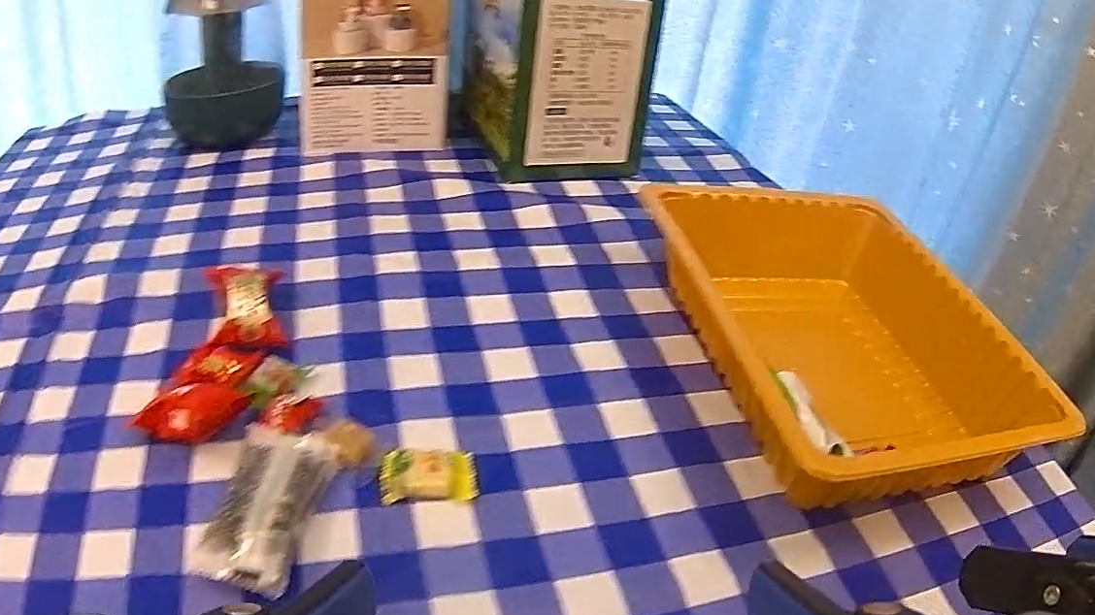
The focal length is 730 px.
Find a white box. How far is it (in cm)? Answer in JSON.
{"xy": [375, 3], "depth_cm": 53.5}
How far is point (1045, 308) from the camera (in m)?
1.089
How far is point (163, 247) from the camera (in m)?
0.471
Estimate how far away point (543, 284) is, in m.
0.491
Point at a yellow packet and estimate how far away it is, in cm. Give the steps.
Pixel: (407, 471)
Endpoints: (378, 476), (474, 473)
Apparent size = sqrt((474 - 378)**2 + (476 - 473)**2) = 96 px
Actual size ~ 4.8 cm
Depth = focal length * actual size / apparent size = 730 * 4.8 / 96 = 36.5 cm
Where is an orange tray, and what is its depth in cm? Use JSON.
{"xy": [822, 288], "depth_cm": 54.3}
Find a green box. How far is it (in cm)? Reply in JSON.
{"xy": [558, 25], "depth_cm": 51.7}
